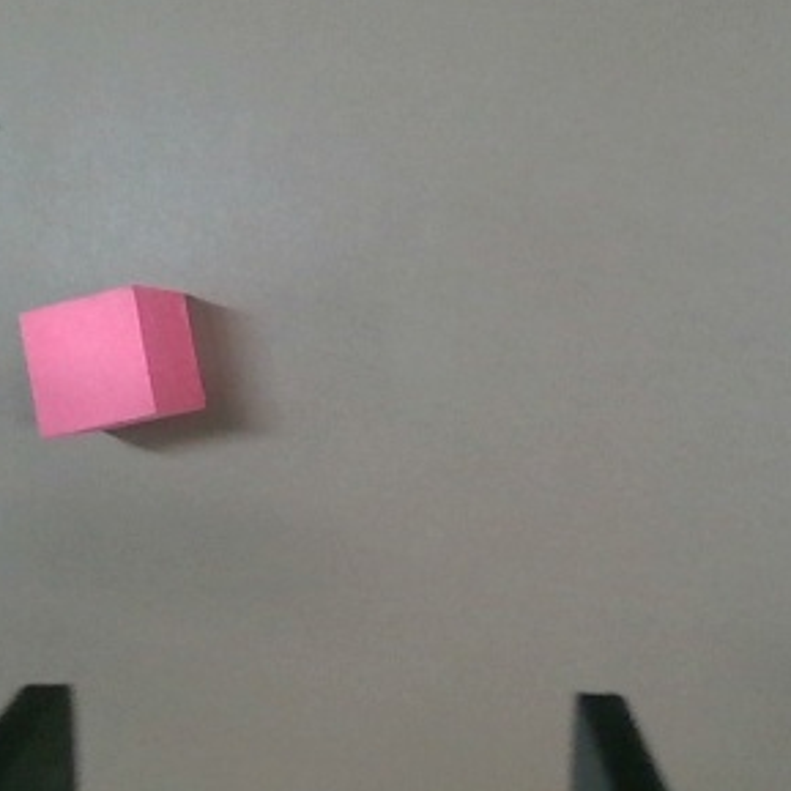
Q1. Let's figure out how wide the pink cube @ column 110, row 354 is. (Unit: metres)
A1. 0.075

